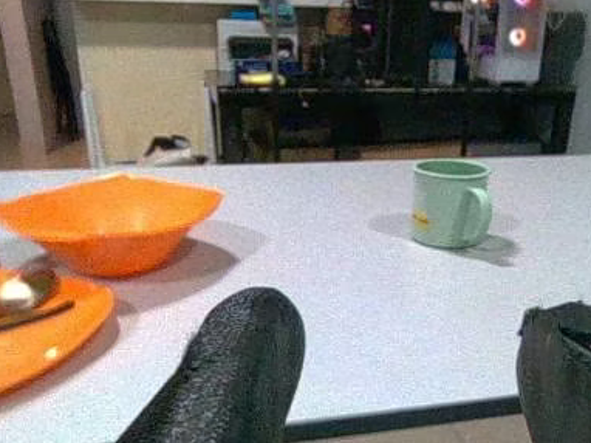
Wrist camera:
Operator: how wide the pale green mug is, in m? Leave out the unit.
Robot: 0.079
